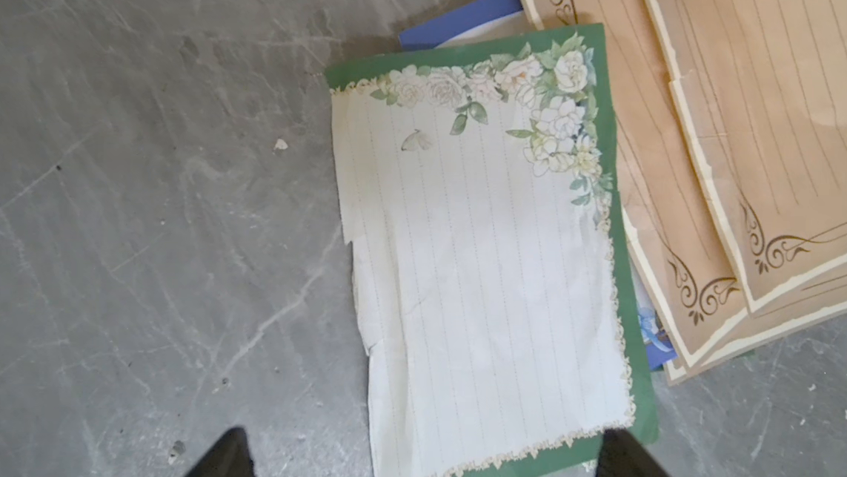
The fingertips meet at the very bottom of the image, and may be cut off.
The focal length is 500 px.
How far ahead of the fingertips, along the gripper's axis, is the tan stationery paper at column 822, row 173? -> 5.7 inches
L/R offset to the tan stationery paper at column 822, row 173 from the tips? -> Right by 7.5 inches
